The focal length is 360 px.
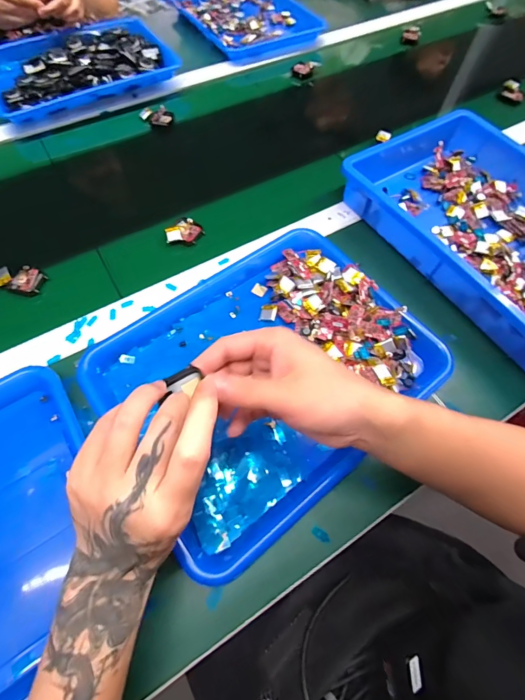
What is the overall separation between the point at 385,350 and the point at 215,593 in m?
0.28

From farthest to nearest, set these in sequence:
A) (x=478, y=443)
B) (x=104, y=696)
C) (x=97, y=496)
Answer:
(x=478, y=443), (x=104, y=696), (x=97, y=496)

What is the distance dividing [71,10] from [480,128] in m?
0.74

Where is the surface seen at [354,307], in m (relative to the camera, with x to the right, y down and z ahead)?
(0.098, -0.049, 0.398)

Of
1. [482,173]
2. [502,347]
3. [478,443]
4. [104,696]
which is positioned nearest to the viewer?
[104,696]

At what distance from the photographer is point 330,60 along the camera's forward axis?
121.9 cm

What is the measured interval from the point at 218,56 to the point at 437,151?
496 millimetres

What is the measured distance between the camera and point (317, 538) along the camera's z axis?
13.64 inches

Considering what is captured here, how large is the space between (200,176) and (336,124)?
52.8 centimetres

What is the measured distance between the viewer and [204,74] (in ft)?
2.09

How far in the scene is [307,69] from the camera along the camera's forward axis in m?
0.66

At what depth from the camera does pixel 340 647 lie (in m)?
0.37

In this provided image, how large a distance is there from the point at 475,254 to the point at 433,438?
314mm

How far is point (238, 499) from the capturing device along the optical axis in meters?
0.35

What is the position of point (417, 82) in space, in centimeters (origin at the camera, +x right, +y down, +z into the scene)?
(62.6, -109.5, 142.0)

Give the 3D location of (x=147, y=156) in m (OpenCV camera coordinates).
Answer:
(-0.367, -0.615, 1.071)

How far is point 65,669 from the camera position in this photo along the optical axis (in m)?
0.22

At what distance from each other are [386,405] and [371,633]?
243mm

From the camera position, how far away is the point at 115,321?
0.42 meters

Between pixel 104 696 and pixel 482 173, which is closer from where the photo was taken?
pixel 104 696

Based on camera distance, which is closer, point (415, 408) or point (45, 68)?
point (415, 408)

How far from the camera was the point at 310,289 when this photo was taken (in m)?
0.43

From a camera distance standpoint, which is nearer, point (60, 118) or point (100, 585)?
point (100, 585)
